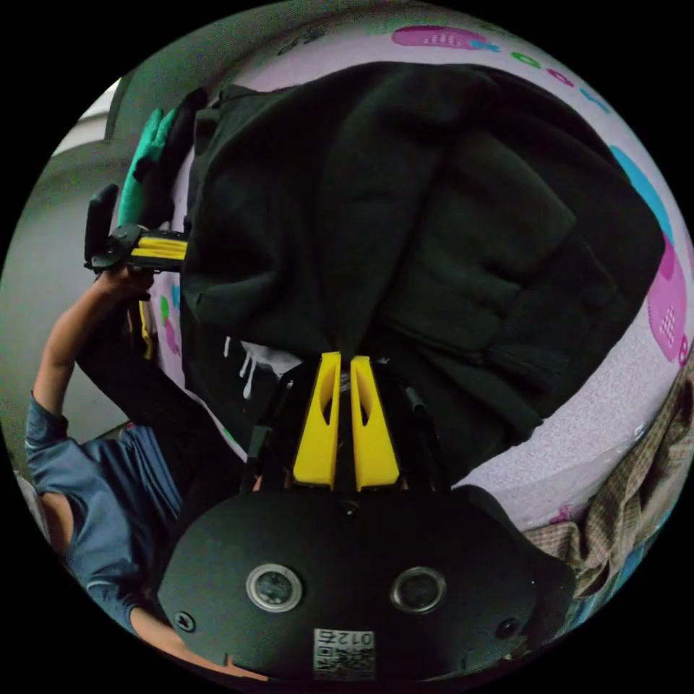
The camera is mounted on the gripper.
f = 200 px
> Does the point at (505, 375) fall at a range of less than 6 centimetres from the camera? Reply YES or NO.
NO
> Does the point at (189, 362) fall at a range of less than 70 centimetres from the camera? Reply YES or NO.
YES
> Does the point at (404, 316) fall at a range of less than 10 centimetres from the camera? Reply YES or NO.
NO
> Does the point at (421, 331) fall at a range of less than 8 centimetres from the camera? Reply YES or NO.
NO
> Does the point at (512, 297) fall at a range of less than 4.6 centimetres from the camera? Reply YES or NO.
NO
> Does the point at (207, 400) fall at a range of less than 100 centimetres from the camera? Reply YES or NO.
YES
